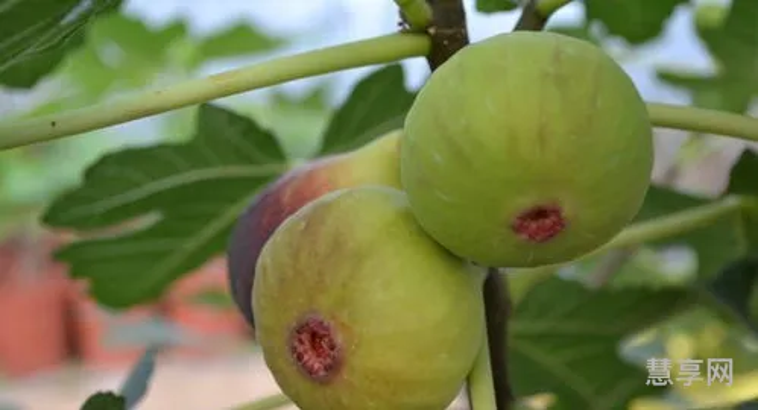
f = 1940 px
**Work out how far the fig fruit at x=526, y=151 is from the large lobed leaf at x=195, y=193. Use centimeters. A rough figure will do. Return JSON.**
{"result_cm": 19}

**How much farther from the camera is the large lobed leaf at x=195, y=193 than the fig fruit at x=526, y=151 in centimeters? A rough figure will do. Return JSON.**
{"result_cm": 17}

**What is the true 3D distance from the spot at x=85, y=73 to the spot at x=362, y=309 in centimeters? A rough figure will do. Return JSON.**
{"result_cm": 43}

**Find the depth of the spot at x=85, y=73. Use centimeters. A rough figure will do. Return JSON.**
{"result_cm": 77}

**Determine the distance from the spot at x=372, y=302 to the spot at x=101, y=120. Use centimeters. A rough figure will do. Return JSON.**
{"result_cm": 7}

